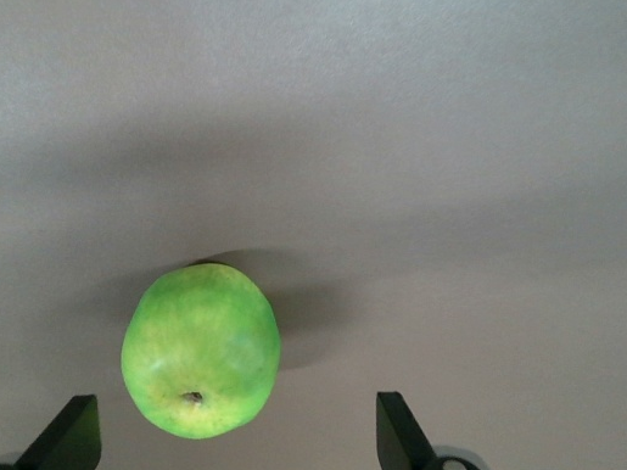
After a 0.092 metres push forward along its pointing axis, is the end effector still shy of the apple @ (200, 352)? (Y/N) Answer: N
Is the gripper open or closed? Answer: Open
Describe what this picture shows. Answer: A green apple rests on a plain greyish surface, with two dark gripper fingers at the bottom edge of the view.
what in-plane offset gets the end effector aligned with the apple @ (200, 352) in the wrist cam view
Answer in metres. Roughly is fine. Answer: 0.02 metres left and 0.00 metres up in the end effector's frame.
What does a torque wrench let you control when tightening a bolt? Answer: How much torque is applied
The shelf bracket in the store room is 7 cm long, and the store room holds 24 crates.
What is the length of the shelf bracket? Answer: 7 cm
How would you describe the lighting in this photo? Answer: The lighting is soft and rather dim, with blurry shadows across the surface.
